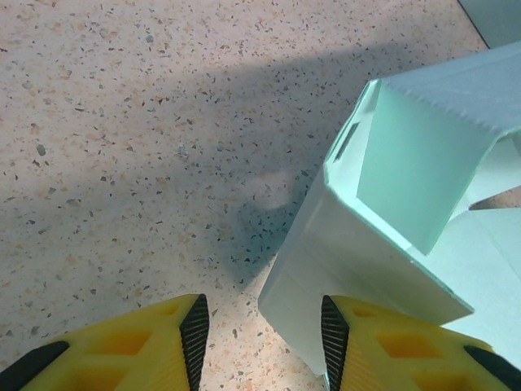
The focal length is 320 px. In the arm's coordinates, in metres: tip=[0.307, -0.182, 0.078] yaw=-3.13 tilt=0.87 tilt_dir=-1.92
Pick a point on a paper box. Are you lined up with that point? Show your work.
Paper box: pixel (366, 244)
Where the gripper would land, going straight down: (212, 307)
Error right in the image ≈ 0.016 m
Error up in the image ≈ 0.017 m
Image right, in the arm's axes = (cos(yaw), sin(yaw)) = (cos(-3.13), sin(-3.13)) = (-1.000, -0.012)
Image up, in the arm's axes = (-sin(yaw), cos(yaw)) = (0.012, -1.000)
Move = error right × image right + error up × image up = 0.016 × (-1.000, -0.012) + 0.017 × (0.012, -1.000) = (-0.016, -0.017) m
Target = tip + move = (0.307, -0.182) + (-0.016, -0.017) = (0.291, -0.199) m
Length of the move = √((-0.016)² + (-0.017)²) = 0.023 m
Lined up (within 0.02 m)? 0.023 ≥ 0.02, so no
